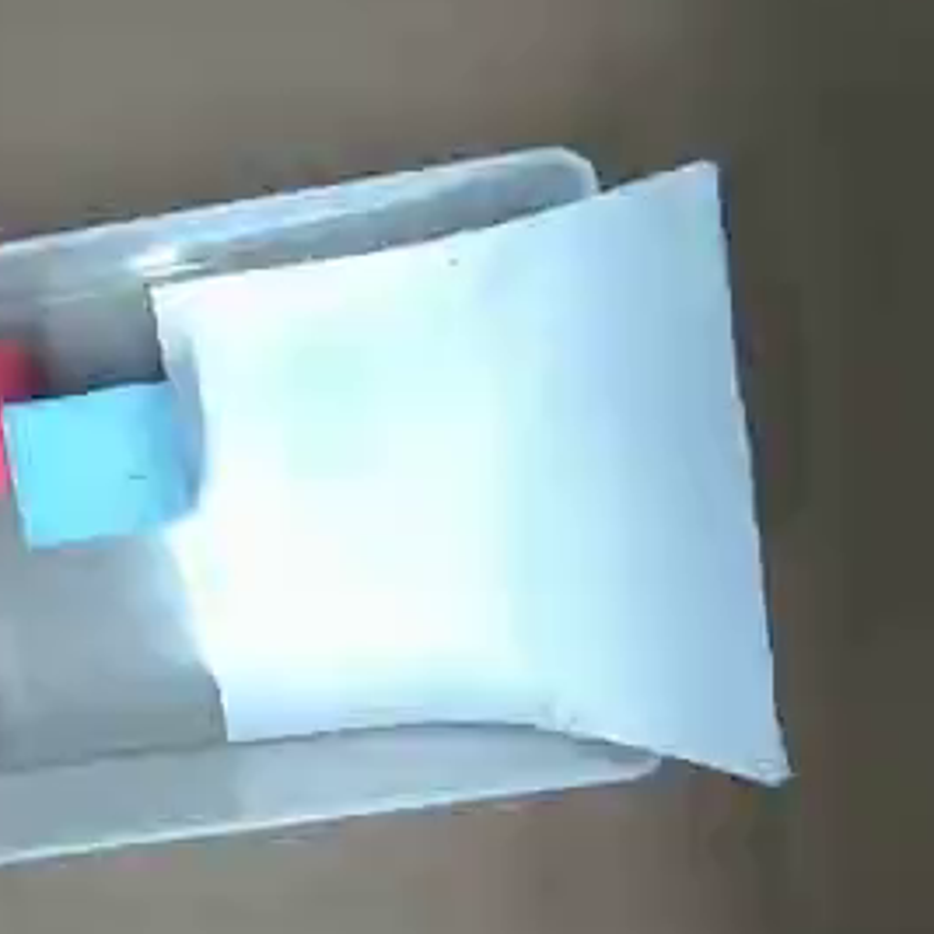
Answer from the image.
Suppose a robot drags the blue block at 96,460 a little to the left. Relative to the image, is that toward the centre or away from the centre? away from the centre
Want the blue block at 96,460 farther from the image centre? Push it from which side, left or right? right
